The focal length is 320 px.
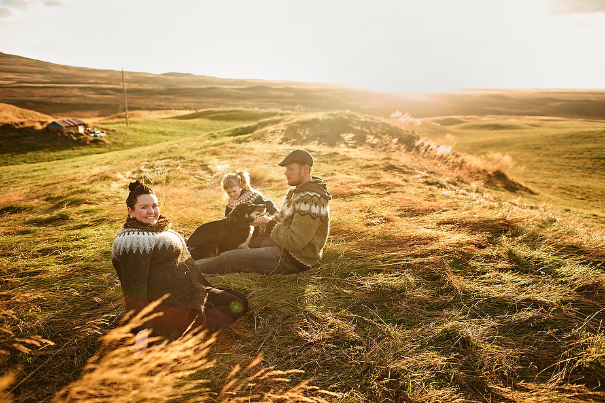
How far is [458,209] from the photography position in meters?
6.06

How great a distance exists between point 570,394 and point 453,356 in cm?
73

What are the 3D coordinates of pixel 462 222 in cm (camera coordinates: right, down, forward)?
(269, 35, 538)

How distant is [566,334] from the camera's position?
9.07 feet

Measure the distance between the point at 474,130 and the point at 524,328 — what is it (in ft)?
143

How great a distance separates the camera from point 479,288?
344 cm

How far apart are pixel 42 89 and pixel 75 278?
9668cm

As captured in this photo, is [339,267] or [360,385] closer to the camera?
[360,385]

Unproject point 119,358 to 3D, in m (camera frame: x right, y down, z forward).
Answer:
(-1.35, 1.16, 2.35)

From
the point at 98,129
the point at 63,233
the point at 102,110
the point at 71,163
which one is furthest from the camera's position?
the point at 102,110

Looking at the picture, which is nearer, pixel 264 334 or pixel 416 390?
pixel 416 390

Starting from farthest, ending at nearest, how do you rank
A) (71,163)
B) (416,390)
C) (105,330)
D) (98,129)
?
(98,129)
(71,163)
(105,330)
(416,390)

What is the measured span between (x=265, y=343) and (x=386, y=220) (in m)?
3.46

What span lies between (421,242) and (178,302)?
337 cm

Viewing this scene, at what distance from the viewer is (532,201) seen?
1179 cm

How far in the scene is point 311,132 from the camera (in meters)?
15.7

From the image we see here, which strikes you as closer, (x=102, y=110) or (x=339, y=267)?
(x=339, y=267)

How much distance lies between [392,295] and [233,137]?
15930mm

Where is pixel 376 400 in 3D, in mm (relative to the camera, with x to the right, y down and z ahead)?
(517, 1392, 2232)

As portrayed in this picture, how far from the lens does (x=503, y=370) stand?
8.04 ft

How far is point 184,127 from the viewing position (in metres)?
28.9

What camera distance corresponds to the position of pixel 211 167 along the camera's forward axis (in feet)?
35.0

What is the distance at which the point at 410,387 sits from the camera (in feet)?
7.52
